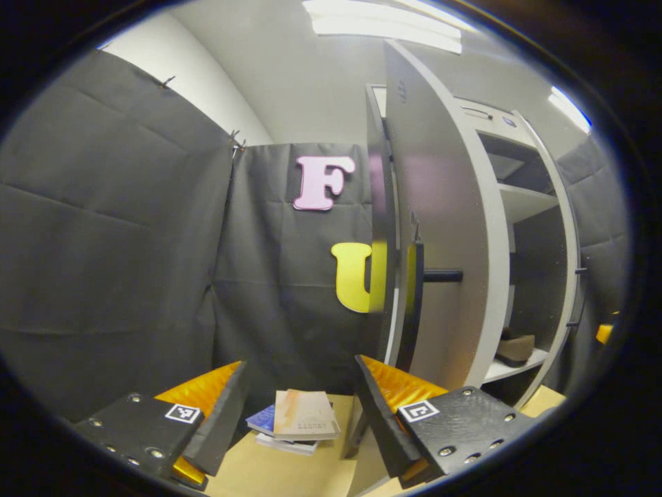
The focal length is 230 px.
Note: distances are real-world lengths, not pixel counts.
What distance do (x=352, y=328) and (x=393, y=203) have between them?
0.724 metres

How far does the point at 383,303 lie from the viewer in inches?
14.51

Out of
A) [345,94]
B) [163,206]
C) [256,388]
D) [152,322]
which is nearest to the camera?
[152,322]

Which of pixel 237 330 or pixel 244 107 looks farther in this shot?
pixel 244 107

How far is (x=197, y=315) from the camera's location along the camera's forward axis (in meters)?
0.796

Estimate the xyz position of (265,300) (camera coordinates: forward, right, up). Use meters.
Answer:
(0.936, -0.289, -0.268)

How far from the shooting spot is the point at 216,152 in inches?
39.09

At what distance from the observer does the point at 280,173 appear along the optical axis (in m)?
1.140

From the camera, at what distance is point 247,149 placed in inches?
46.56

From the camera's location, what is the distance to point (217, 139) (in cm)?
99.1

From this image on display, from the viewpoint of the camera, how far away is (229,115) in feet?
5.929

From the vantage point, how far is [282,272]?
0.980 metres

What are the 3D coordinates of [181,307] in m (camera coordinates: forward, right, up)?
(0.718, -0.598, -0.277)

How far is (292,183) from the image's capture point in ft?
3.682

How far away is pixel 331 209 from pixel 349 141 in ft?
8.780

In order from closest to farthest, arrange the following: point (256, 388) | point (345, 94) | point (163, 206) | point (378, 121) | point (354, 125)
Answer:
point (378, 121)
point (163, 206)
point (256, 388)
point (345, 94)
point (354, 125)

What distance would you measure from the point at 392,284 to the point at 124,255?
78.7 centimetres

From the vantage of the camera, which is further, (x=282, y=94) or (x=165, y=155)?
(x=282, y=94)

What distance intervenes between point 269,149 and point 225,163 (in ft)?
0.972

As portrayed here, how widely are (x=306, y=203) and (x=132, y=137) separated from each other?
0.884 metres

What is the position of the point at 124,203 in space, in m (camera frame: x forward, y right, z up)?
(0.481, -0.678, 0.180)

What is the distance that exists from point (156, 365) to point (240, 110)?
9.415 ft

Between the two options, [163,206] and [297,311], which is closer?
[163,206]
